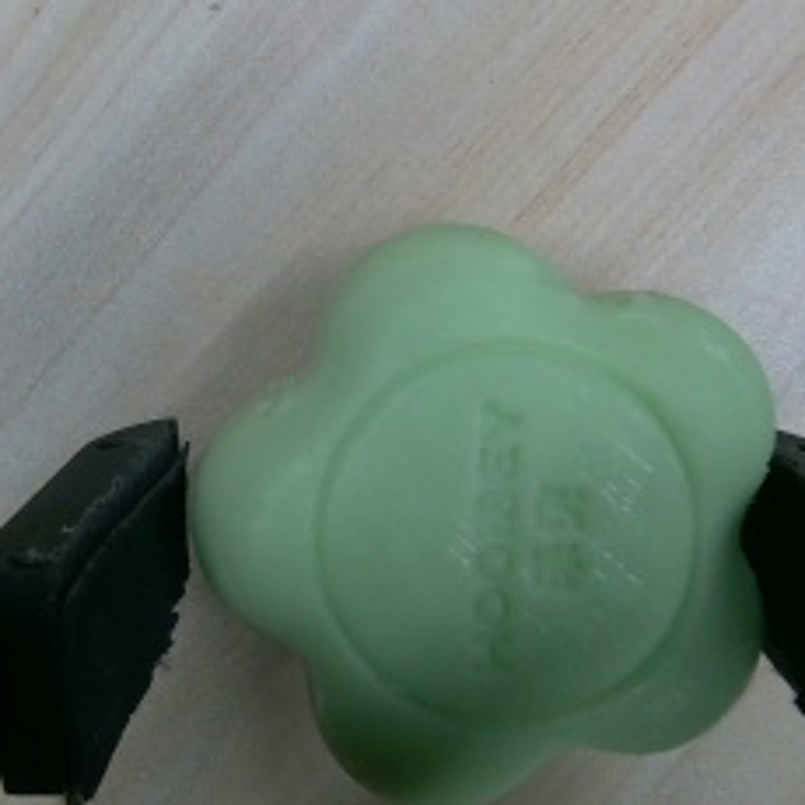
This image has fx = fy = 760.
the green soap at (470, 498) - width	0.054m
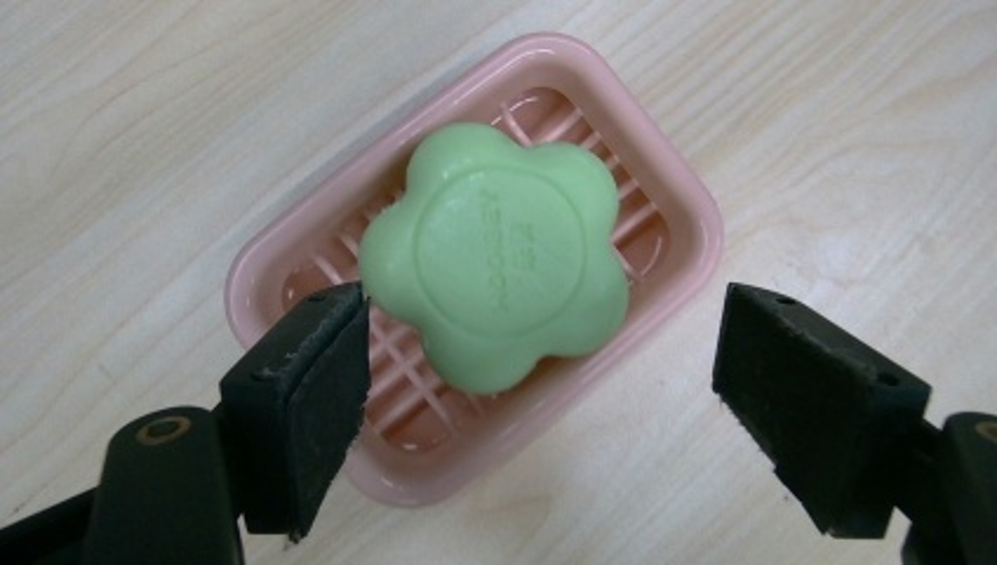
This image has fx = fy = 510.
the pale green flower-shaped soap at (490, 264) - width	0.058m
